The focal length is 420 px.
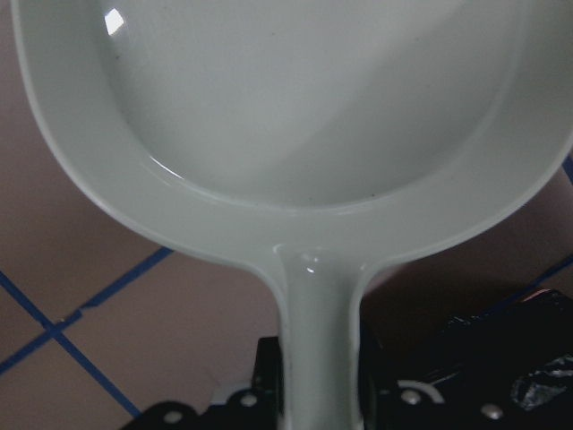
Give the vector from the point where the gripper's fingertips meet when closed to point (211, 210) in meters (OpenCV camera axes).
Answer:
(-0.046, -0.060, 0.027)

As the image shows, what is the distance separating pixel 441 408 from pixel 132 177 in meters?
0.145

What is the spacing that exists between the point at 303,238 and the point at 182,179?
7.1 cm

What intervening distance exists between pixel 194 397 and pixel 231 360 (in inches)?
2.25

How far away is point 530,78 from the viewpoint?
0.566ft

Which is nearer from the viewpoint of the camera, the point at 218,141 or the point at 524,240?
the point at 218,141

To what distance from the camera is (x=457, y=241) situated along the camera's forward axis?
144 mm

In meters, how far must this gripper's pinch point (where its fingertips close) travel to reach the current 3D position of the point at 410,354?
0.290

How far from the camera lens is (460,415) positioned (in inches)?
4.45

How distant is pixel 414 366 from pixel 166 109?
331mm

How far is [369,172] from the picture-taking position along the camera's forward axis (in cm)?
20.0

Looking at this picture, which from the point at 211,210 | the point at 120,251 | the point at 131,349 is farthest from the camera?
the point at 131,349

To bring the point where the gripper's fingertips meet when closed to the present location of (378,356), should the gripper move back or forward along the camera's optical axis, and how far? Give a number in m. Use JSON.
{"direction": "back", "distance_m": 0.019}

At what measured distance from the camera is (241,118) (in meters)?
0.200

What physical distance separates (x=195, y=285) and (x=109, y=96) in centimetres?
23.5

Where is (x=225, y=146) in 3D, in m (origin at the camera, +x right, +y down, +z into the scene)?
(-0.031, -0.033, 0.201)

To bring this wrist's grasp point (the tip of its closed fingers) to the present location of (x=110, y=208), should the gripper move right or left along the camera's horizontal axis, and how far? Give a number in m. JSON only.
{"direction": "left", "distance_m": 0.076}

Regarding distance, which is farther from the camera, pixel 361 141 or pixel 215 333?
pixel 215 333

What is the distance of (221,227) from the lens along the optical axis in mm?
172

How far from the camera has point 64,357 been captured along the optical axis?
0.409 m

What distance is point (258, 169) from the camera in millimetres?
203

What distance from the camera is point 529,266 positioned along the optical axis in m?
0.395

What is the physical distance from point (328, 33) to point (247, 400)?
0.526 ft

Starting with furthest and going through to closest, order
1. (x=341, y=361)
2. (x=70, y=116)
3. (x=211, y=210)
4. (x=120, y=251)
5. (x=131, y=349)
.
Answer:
1. (x=131, y=349)
2. (x=120, y=251)
3. (x=211, y=210)
4. (x=70, y=116)
5. (x=341, y=361)

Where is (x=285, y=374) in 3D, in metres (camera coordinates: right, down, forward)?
(-0.001, 0.053, 0.138)

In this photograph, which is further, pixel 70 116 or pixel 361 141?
pixel 361 141

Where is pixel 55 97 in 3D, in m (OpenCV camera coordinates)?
(-0.090, -0.046, 0.161)
